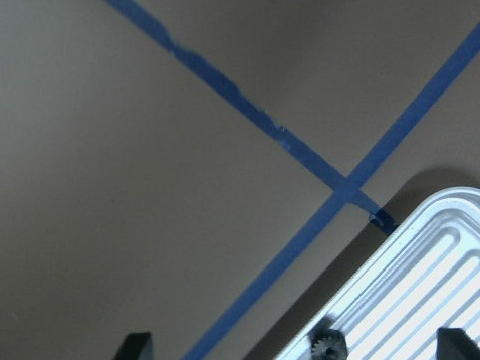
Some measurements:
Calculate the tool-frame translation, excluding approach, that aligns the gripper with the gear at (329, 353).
right by 3.0 centimeters, down by 5.8 centimeters
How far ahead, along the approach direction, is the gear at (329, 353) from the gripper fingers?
10.4 centimeters
